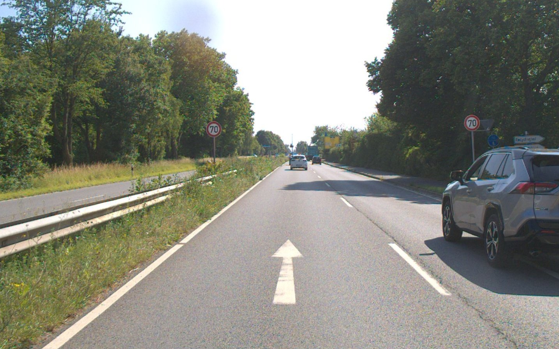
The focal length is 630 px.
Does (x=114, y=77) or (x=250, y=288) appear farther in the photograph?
(x=114, y=77)

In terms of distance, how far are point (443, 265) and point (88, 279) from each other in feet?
16.1

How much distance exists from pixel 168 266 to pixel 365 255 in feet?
9.67

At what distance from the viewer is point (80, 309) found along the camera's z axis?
6274 millimetres

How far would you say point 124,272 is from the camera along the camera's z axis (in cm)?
788

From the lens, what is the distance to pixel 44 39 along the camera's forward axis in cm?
4134

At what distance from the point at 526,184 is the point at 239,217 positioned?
28.4 ft

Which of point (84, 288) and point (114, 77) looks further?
point (114, 77)

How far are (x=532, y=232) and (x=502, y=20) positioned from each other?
91.1ft

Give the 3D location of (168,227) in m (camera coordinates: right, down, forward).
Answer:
(-1.96, 0.89, 11.29)

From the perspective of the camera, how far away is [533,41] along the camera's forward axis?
109ft

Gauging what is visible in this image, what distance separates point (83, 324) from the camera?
6.03m

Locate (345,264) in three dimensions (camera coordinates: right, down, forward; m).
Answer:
(0.96, 1.22, 9.04)

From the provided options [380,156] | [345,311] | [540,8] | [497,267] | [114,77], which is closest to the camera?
[345,311]

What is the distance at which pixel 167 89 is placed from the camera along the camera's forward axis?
69784 mm

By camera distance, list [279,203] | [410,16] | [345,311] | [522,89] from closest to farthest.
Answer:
[345,311] → [279,203] → [522,89] → [410,16]

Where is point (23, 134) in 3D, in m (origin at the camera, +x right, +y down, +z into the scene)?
(-12.87, -1.92, 32.35)

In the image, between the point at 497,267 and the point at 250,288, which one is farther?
the point at 497,267

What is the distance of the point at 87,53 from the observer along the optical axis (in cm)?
4479

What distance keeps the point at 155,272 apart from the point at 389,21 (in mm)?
32718

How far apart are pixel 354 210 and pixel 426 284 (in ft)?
33.3

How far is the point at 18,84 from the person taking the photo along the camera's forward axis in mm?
31462

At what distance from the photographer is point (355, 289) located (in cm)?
737
